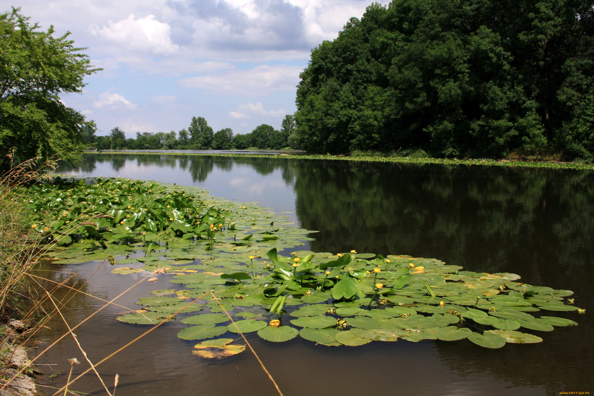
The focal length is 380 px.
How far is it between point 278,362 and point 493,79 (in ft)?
96.1

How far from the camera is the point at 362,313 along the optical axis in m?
3.34

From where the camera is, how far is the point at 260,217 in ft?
27.5

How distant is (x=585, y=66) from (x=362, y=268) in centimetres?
2630

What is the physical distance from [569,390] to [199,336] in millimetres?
2563

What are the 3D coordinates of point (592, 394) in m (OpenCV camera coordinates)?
(1.84, 1.23, 2.38)

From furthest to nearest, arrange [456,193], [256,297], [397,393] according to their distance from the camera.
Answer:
[456,193]
[256,297]
[397,393]

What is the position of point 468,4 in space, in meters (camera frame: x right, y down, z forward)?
(13.07, -14.80, 29.17)

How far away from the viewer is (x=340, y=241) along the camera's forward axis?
6.29m

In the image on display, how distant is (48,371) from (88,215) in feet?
13.3

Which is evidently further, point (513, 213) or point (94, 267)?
point (513, 213)

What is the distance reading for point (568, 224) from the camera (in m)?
7.36

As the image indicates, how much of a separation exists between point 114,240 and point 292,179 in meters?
12.2

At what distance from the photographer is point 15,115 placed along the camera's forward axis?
11.9 meters

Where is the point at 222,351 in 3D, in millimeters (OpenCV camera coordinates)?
(-553, 1135, 2826)

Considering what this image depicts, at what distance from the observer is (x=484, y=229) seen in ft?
23.1

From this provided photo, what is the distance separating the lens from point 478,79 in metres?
28.2

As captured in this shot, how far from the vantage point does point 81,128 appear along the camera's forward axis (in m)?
15.7

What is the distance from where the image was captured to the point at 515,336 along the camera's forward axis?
295 centimetres

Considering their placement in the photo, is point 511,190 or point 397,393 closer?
point 397,393

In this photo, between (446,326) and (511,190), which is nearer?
(446,326)

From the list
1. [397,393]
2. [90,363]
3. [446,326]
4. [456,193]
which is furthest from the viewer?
[456,193]

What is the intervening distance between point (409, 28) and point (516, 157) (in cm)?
1732
